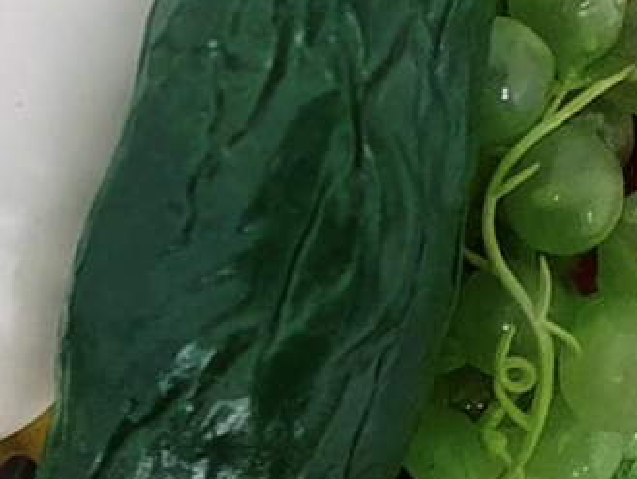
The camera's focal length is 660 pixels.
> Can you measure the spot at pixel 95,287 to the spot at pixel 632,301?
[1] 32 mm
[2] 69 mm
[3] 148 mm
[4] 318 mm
[2]
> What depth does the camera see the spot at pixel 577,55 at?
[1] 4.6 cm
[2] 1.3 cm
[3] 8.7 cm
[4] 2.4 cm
[3]
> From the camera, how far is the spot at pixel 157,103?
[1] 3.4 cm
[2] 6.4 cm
[2]
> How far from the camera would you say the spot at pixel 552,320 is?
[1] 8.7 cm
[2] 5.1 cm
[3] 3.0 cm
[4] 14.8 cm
[1]
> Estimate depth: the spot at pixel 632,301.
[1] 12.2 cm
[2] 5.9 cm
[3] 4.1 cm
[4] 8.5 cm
[4]
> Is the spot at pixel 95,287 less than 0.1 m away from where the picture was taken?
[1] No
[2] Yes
[2]
